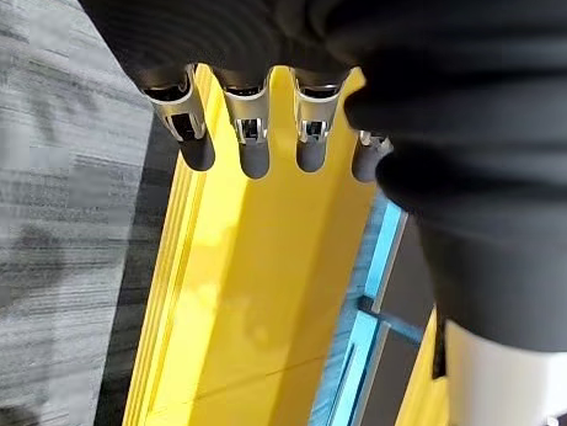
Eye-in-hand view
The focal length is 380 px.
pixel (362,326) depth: 109.7 centimeters
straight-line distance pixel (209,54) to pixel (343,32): 4.3 centimeters
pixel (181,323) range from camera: 47.3 centimeters
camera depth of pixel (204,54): 9.3 centimeters
